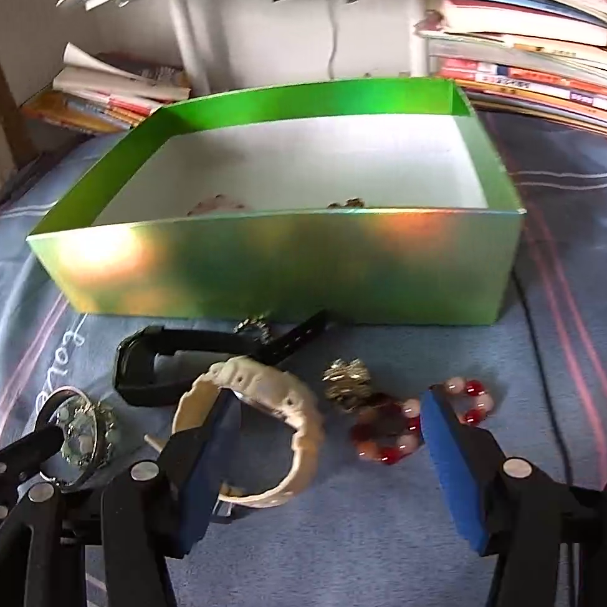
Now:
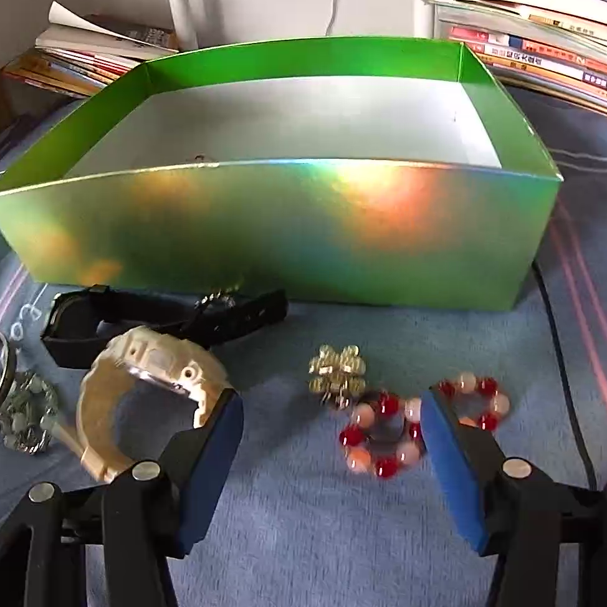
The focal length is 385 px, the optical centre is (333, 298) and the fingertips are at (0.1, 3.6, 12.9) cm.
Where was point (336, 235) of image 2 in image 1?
[344, 268]
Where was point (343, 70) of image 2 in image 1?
[344, 110]
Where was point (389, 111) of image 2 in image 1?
[388, 146]
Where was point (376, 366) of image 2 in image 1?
[379, 373]
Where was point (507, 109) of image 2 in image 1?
[486, 147]
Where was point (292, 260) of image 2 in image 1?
[307, 290]
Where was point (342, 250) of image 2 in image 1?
[348, 280]
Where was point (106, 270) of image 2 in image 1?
[146, 302]
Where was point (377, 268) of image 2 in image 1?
[378, 293]
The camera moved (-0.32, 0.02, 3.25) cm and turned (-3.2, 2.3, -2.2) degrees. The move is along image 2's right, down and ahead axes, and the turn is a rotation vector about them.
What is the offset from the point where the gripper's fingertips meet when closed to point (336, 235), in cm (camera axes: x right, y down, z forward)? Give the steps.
Match in image 1: (344, 268)
Lens distortion: too large to triangulate
Estimated depth: about 13.9 cm
Right of the camera = (x - centre x) * depth / focal length = (336 - 333) * 13.9 / 385 = 0.1 cm
Down from the camera = (y - centre y) * depth / focal length = (235 - 298) * 13.9 / 385 = -2.3 cm
From the fingertips = (right, down, depth) - fingertips = (0.1, -2.3, 13.9) - (0.1, 3.6, 12.9) = (0.0, -5.9, 1.0) cm
Between the fingers? no
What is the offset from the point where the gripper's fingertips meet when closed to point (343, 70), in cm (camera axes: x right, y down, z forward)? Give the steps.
Match in image 1: (344, 110)
Lens distortion: too large to triangulate
Estimated depth: about 26.5 cm
Right of the camera: about 0.8 cm
Down from the camera: about -18.0 cm
From the fingertips = (right, down, depth) - fingertips = (0.8, -18.0, 26.5) - (0.1, 3.6, 12.9) = (0.7, -21.6, 13.6) cm
Between the fingers? no
